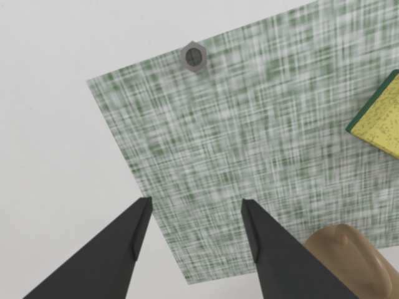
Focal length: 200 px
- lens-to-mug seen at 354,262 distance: 18.4 cm
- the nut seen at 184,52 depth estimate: 14.6 cm
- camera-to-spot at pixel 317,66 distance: 15.8 cm
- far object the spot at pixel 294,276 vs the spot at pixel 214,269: the spot at pixel 214,269
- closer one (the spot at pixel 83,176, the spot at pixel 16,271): the spot at pixel 83,176
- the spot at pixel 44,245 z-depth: 24.1 cm
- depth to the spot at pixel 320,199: 20.9 cm
